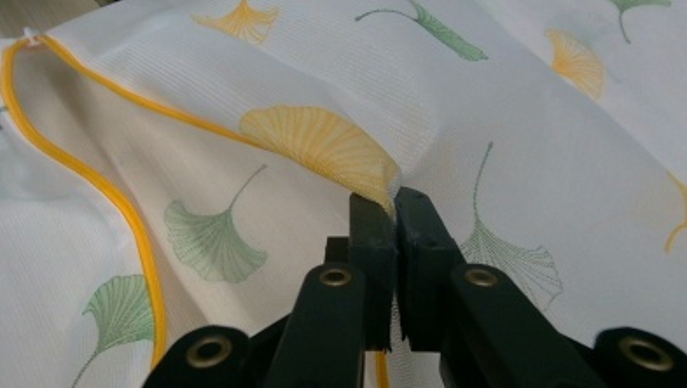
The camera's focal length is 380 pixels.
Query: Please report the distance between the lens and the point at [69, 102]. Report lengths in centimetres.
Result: 19.7
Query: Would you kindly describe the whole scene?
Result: A black gripper with two jaws is pinching a piece of pale fabric. The fabric is printed with green and yellow ginkgo leaves and has yellow-orange edging. It fills most of the view, with folds and an opening on the left.
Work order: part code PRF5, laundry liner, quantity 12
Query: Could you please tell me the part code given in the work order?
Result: PRF5
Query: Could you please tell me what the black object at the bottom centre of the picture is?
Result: A robot gripper
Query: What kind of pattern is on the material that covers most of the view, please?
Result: Green and yellow ginkgo leaves
